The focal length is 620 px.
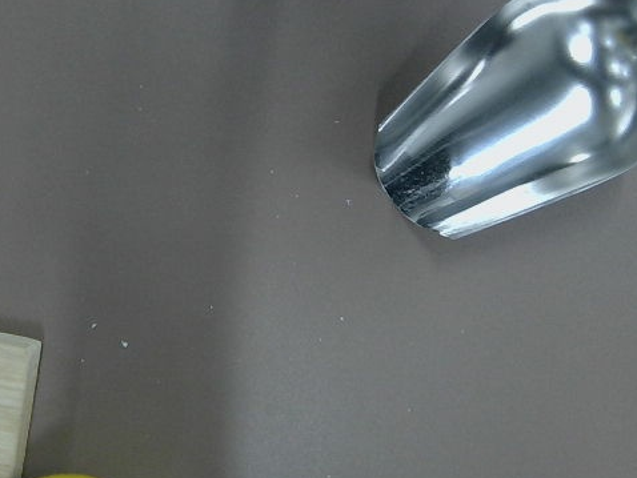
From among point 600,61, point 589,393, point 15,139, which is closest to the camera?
point 600,61

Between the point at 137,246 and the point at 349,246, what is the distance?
11.5cm

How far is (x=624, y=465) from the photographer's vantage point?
35.3 centimetres

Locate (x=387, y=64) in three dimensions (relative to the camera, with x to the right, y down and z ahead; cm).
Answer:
(3.7, -9.3, 32.7)

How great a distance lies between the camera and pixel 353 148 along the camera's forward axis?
33.1 cm

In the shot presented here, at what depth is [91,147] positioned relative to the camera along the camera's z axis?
0.327 meters

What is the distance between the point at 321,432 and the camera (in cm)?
34.6

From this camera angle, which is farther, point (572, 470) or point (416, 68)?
point (572, 470)

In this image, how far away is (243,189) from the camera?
1.087ft

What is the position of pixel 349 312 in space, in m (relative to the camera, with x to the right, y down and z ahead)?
(0.017, 0.040, 0.340)

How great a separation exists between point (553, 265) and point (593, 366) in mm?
60

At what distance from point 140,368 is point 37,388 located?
0.058m

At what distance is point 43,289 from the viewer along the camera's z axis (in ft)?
1.094

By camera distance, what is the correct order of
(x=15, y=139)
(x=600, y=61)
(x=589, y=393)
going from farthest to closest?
1. (x=589, y=393)
2. (x=15, y=139)
3. (x=600, y=61)

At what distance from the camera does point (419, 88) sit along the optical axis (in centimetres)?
31.2

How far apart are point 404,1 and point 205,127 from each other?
0.410 ft

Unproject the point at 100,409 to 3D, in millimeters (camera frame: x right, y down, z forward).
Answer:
(-120, 94, 341)

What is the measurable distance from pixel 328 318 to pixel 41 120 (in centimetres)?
18.9

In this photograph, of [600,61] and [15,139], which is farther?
[15,139]

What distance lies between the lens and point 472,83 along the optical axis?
0.309m

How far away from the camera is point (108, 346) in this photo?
1.108 ft

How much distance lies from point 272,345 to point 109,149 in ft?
0.455
